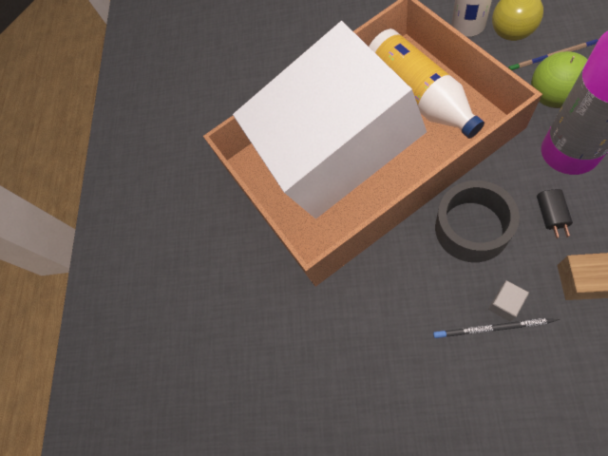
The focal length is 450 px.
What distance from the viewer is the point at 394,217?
0.59 m

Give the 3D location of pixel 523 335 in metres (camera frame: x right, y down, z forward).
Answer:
(0.266, 0.130, 0.542)

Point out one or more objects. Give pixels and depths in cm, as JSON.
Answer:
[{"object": "pencil", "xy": [541, 57], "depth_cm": 67.7}, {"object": "block", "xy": [508, 301], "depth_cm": 53.0}, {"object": "bottle", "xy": [427, 84], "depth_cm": 62.6}, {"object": "plug", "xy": [555, 210], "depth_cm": 57.2}]

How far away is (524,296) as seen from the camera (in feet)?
1.73

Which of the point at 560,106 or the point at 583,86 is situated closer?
the point at 583,86

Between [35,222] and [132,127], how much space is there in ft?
2.87

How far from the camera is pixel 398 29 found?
726 millimetres

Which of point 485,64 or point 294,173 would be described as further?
point 485,64

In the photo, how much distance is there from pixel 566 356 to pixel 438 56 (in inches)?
18.49

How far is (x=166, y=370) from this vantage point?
0.60m

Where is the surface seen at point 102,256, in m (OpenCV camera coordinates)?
(-0.311, 0.045, 0.690)

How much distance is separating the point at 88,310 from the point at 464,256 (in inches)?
21.09

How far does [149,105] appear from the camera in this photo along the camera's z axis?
0.79 m

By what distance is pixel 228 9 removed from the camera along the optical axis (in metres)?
0.85

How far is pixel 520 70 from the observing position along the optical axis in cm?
68.3

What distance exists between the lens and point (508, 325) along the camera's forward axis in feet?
1.78

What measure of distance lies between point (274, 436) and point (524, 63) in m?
0.64
